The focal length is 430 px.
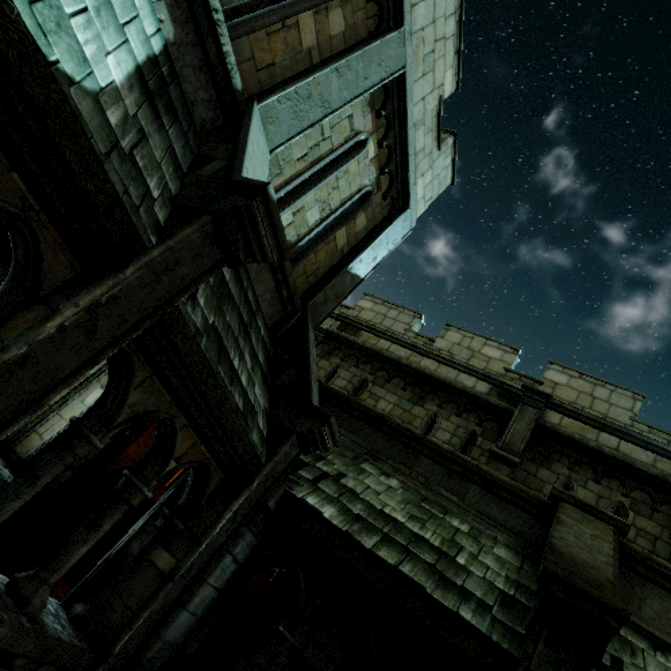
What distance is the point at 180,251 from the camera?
3226 millimetres

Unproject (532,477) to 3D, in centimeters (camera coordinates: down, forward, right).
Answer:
(316, 998, 442)

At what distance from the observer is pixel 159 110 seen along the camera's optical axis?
3523 millimetres

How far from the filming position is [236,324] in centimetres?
496

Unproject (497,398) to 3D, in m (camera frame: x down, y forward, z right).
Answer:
(1.60, 11.22, 4.13)

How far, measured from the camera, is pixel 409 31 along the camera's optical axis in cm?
664

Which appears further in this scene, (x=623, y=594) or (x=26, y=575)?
(x=623, y=594)

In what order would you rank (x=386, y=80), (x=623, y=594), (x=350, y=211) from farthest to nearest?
(x=350, y=211) > (x=386, y=80) > (x=623, y=594)

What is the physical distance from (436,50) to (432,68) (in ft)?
0.93

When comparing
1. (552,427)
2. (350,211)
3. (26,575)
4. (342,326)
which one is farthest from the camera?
(342,326)

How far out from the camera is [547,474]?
9.98 m

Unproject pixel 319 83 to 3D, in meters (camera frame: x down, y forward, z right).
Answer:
(-3.33, 5.51, -0.22)

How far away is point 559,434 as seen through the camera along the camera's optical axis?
10.3 metres

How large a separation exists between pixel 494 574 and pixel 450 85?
8.42 metres

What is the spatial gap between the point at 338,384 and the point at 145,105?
32.6 ft

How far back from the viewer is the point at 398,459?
730 cm

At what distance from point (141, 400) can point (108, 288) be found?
4.62 ft

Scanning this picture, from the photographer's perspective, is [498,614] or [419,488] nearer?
[498,614]

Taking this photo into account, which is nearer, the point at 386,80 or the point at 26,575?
the point at 26,575

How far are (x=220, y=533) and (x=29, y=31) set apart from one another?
15.9 feet

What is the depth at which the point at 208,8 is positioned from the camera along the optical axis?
407 centimetres

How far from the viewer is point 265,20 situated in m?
4.76

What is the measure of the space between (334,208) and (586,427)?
7956 mm
